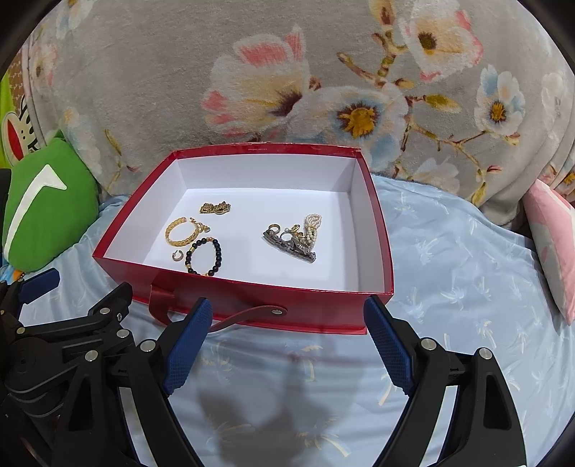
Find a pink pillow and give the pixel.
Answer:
[550, 244]

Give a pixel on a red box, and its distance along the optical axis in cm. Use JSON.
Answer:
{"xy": [251, 298], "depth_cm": 18.7}

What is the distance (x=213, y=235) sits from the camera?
32.5 cm

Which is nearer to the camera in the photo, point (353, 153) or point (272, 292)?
point (272, 292)

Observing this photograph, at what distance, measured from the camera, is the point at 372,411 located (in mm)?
159

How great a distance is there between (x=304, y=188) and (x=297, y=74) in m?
0.20

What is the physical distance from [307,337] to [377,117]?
348mm

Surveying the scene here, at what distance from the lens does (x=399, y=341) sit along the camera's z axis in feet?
0.24

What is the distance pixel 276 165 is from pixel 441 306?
33.6 centimetres

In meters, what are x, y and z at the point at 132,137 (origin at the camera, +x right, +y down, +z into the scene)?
(-0.308, -0.204, 0.320)

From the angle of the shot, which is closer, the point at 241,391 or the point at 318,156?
the point at 241,391

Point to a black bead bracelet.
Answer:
[205,257]

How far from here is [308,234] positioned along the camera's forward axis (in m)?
0.32

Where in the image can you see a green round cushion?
(43,204)

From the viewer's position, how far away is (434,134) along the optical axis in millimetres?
318

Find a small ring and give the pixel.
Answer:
(177,255)

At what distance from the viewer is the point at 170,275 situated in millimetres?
179

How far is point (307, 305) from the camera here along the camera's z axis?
0.18 metres

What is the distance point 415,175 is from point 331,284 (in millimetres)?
316

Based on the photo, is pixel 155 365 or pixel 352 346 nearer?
pixel 155 365

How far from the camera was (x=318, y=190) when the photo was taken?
0.39m

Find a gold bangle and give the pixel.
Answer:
(178,231)

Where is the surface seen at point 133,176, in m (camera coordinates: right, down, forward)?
(-0.349, -0.145, 0.392)
